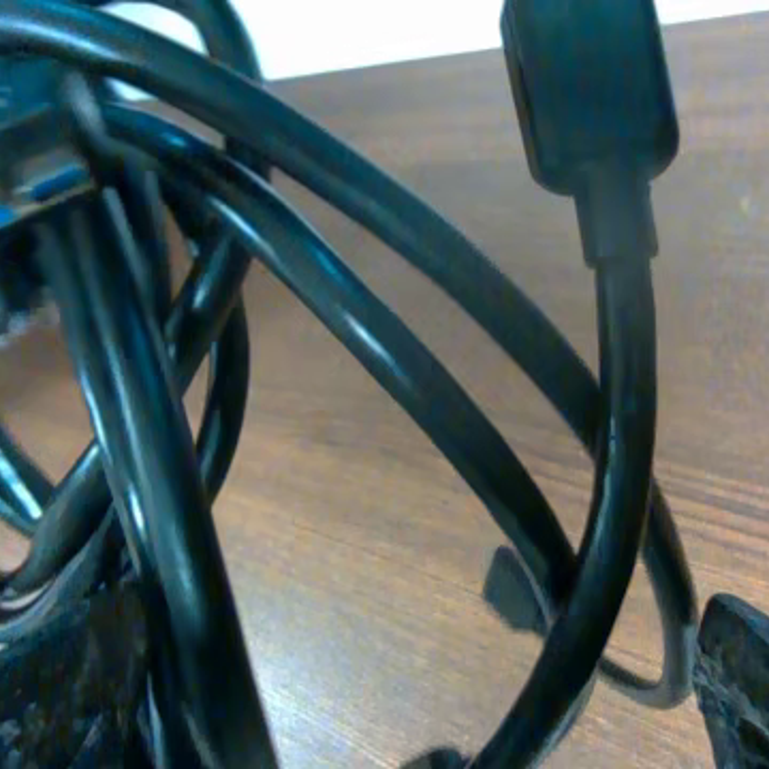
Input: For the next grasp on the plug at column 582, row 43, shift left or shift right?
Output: Hmm, right.
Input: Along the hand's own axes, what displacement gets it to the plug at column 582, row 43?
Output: Go 21 millimeters to the right, 74 millimeters up and 31 millimeters forward.
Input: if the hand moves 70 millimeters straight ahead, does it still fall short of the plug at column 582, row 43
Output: no
